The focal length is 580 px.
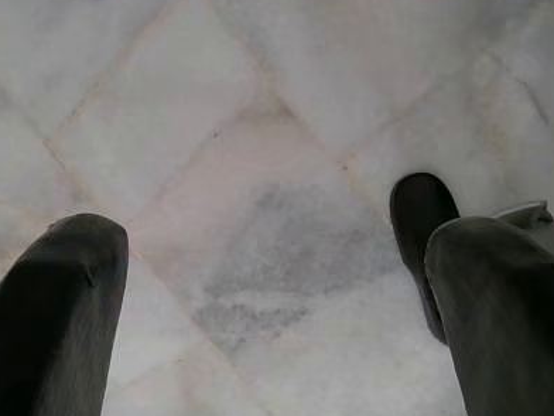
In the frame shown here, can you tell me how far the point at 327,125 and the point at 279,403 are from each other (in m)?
0.33

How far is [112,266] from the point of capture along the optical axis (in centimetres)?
8.7

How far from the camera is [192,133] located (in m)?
0.66

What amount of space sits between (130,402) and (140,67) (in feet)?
1.32

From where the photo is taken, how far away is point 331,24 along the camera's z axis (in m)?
0.64

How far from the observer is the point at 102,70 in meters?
0.66

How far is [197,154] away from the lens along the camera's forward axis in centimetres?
65.9

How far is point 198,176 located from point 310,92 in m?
0.16

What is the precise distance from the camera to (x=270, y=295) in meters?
0.66

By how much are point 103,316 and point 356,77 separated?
1.938 ft

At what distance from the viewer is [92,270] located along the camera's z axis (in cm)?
7.6

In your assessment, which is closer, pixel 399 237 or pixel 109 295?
pixel 109 295

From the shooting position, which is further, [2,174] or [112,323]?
[2,174]

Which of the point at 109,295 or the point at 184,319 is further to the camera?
the point at 184,319

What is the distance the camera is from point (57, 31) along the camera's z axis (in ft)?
2.17

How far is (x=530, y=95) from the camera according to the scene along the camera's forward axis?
0.63 m

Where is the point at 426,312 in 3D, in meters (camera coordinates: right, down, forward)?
(0.164, 0.115, 0.644)

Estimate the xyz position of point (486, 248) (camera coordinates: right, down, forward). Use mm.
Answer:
(31, 6, 87)

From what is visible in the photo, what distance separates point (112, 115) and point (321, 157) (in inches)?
9.82

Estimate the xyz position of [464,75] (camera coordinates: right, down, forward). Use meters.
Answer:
(0.202, -0.143, 0.633)

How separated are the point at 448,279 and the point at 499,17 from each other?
1.999 ft
